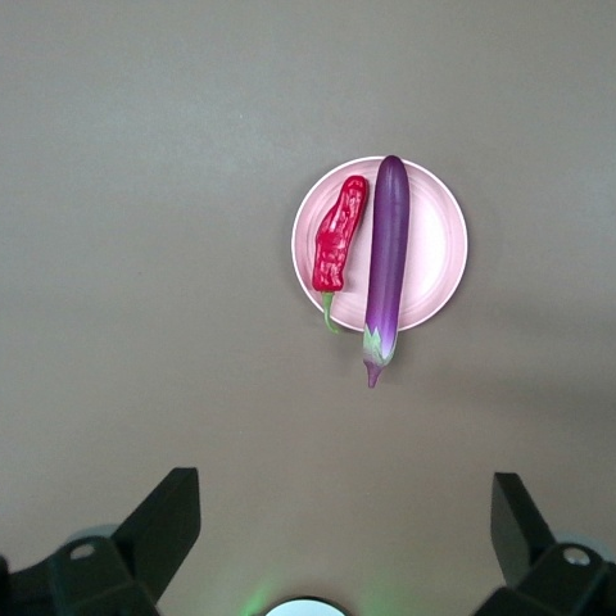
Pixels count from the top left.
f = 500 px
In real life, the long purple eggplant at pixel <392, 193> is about 243mm long.
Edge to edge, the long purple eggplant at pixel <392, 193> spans 36mm.
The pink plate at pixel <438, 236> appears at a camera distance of 570mm.
